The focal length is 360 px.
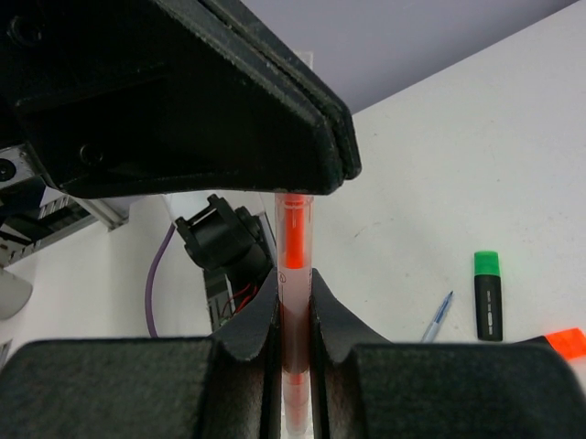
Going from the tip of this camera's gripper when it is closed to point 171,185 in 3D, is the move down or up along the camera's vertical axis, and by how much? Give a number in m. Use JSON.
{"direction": "up", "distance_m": 0.027}

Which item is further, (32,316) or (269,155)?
(32,316)

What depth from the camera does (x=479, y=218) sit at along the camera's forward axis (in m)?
0.469

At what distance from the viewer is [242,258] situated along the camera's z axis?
461mm

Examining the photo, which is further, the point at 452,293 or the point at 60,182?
the point at 452,293

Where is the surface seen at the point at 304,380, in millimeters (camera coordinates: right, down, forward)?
(1, 51, 117)

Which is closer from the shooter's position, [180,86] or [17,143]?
[180,86]

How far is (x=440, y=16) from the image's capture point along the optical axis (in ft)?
2.133

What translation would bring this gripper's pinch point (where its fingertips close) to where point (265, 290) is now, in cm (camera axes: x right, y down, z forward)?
(-1.0, 0.3, -3.2)

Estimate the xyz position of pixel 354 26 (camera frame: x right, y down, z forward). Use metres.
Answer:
(0.094, -0.344, 0.620)

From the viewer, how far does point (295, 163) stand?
60mm

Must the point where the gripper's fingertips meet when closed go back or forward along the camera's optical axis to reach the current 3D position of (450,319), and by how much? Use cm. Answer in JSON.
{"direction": "forward", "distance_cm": 25.7}

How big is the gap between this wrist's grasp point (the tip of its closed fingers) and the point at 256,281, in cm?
36.8

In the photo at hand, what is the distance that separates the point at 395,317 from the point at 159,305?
35.9cm

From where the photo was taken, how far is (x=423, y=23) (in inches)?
25.55

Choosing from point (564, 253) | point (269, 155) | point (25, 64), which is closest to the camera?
point (269, 155)

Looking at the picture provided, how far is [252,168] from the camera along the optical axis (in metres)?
0.066

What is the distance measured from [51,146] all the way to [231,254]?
13.93 inches

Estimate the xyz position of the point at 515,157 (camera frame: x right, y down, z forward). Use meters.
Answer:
(0.304, -0.096, 0.505)

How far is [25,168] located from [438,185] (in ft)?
1.668

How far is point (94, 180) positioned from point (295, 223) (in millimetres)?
52

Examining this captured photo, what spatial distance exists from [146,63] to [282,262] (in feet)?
0.188

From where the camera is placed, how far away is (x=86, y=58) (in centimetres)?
7.7

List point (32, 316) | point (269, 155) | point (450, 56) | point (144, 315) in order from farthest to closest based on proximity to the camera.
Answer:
point (450, 56), point (32, 316), point (144, 315), point (269, 155)

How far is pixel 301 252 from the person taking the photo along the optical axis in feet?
0.316

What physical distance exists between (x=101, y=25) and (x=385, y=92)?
729 mm

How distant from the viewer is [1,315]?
0.652 metres
